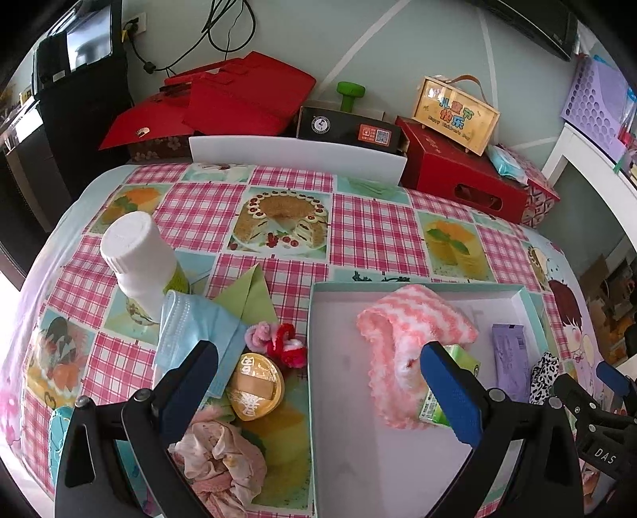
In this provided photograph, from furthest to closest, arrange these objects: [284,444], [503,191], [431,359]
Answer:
[503,191]
[284,444]
[431,359]

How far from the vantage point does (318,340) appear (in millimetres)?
208

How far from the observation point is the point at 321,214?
0.997ft

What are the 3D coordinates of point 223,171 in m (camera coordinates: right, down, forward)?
(-0.145, -0.159, 0.335)

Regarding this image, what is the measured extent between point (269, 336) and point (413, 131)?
0.531 metres

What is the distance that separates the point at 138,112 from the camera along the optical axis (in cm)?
37.9

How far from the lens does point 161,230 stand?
263mm

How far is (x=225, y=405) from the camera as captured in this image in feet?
0.505

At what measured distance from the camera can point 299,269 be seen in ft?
0.834

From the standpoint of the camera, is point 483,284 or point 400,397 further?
point 483,284

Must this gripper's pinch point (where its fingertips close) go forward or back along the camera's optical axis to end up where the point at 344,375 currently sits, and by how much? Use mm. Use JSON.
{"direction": "forward", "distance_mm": 62}

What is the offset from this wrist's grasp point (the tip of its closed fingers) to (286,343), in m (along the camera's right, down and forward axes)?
(-0.023, 0.017, 0.047)

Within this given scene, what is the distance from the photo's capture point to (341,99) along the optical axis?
0.534 meters

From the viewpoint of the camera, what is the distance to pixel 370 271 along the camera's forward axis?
26.2 cm

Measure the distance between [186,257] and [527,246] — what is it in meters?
0.560

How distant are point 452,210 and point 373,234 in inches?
6.75

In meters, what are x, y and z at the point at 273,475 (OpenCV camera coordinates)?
(-0.034, 0.156, 0.140)

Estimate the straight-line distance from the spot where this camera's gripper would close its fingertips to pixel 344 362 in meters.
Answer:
0.083

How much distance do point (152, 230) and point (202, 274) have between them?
0.330ft

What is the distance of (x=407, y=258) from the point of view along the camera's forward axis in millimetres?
280

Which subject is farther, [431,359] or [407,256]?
[407,256]

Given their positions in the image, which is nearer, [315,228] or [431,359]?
[431,359]

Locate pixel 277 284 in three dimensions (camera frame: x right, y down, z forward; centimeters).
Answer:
(-4.0, 1.0, 24.3)

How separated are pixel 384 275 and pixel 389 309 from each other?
0.078m

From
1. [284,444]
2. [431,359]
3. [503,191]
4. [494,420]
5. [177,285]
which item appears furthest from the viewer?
[503,191]

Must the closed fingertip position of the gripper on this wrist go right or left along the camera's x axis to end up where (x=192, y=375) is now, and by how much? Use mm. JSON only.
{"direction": "left", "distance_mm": 48}

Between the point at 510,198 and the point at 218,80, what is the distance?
67.0 cm
